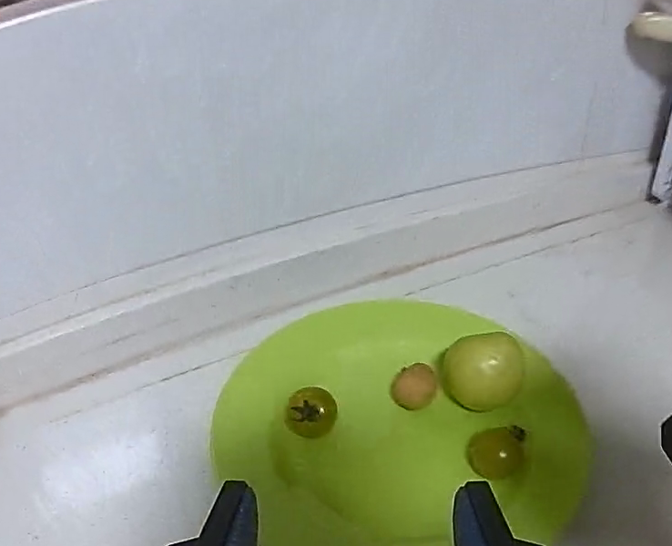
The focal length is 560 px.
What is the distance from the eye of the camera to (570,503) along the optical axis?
0.26 meters

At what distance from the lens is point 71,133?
0.994ft

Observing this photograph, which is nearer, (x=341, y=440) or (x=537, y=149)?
(x=341, y=440)

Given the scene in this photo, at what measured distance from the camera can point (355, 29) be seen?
357mm

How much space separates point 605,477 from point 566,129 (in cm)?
34.3

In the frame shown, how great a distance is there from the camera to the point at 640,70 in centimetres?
51.0

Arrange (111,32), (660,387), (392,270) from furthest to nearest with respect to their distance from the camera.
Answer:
(392,270) → (660,387) → (111,32)

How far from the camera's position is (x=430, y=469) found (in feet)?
0.98

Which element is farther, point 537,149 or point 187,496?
point 537,149

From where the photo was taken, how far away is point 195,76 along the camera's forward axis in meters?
0.33

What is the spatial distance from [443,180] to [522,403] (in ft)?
0.69

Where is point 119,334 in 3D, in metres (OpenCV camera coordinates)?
(-0.152, 0.039, 0.370)

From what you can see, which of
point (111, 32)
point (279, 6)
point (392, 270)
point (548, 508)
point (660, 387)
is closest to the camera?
point (548, 508)

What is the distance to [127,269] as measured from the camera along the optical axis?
367 millimetres

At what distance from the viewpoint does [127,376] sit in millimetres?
375

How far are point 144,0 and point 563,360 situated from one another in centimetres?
36.6

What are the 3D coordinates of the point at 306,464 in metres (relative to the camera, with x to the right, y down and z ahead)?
(-0.017, 0.108, 0.303)

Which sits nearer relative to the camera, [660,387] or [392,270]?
[660,387]

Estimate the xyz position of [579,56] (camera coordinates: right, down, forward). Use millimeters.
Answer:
(222, -209, 462)

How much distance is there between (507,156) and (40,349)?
41.3 cm

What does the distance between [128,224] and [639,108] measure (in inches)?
20.82

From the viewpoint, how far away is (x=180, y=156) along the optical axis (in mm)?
347

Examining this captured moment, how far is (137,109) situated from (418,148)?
21.8 centimetres
